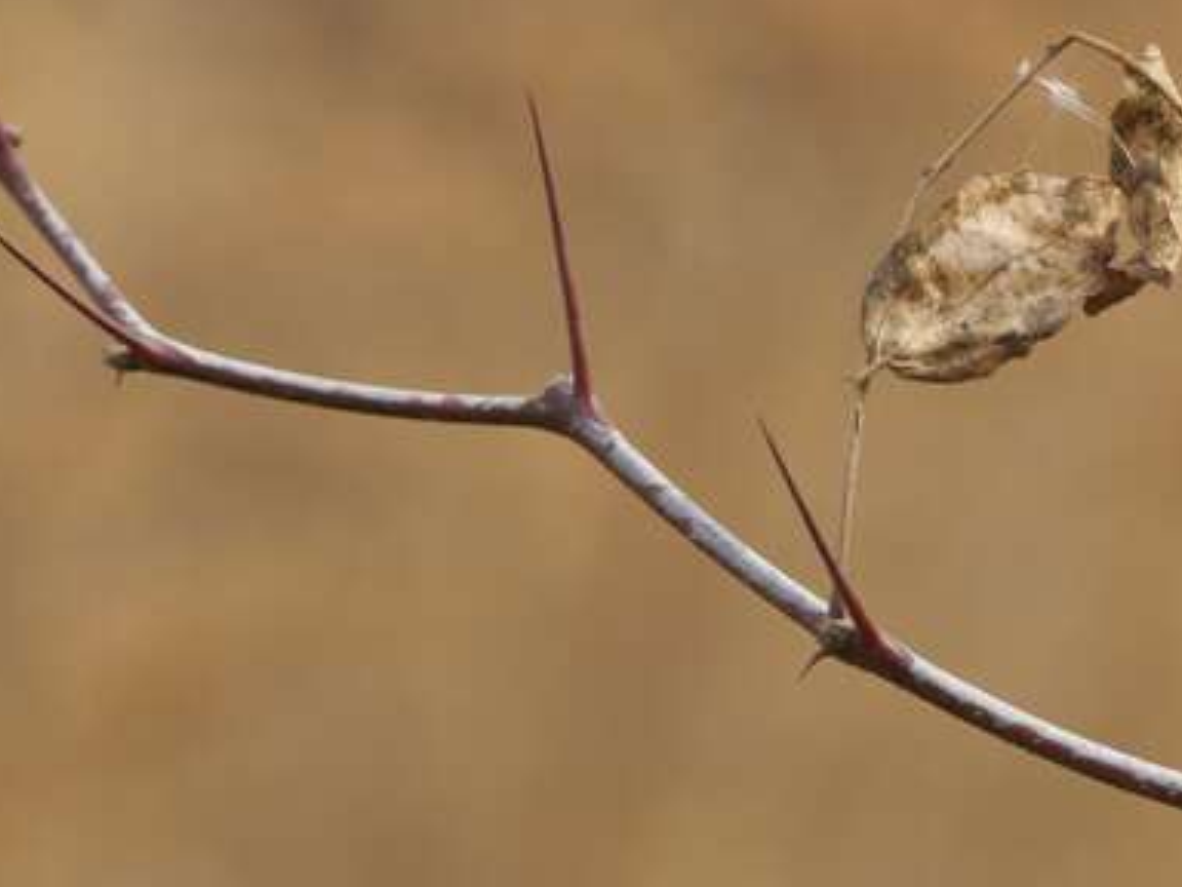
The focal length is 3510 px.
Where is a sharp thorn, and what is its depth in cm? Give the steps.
Location: (564, 266)
Edges: (530, 93), (589, 414)
Size in the image = sqrt((589 - 530)^2 + (414 - 93)^2) = 326 px
True size: about 2.0 cm
Distance = focal length * true size / size in the image = 3510 * 2.0 / 326 = 21.5 cm
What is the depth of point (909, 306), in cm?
22.9
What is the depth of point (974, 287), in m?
0.228
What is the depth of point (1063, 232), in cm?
22.8
